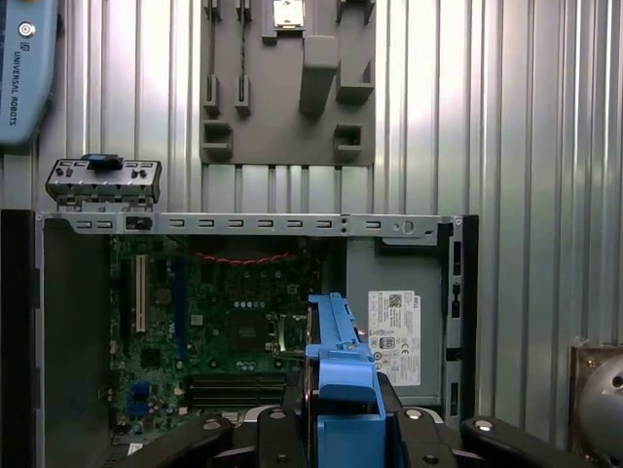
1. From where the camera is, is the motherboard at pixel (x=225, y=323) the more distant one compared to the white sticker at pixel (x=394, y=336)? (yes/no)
Yes
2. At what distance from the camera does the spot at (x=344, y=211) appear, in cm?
Approx. 46.6 centimetres
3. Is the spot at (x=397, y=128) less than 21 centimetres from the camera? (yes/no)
No
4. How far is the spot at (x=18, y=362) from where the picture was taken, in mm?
Approx. 282 millimetres
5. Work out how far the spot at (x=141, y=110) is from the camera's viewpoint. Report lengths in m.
Approx. 0.455 metres
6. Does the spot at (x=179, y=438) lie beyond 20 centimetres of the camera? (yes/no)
No
